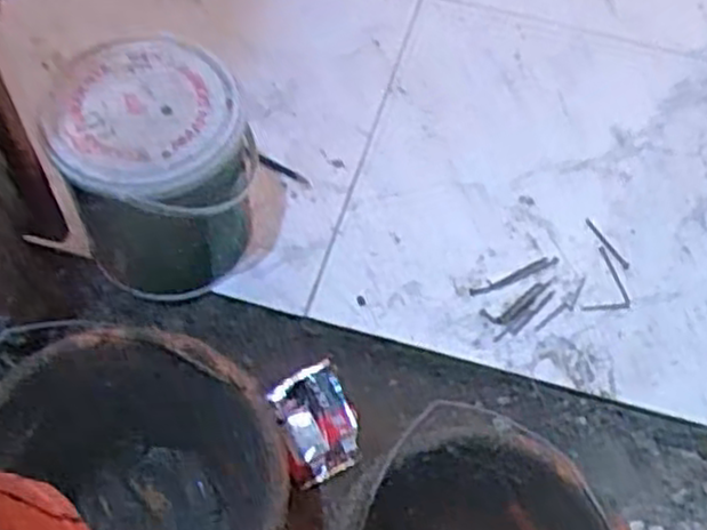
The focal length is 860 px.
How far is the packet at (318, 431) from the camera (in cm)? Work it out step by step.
Edges: (299, 370), (334, 477)
Real size ≈ 11.4 cm
Size in the image = √((334 - 299)² + (477 - 370)²) = 113 px
Distance = focal length × real size / size in the image = 860 × 11.4 / 113 = 86.8 cm
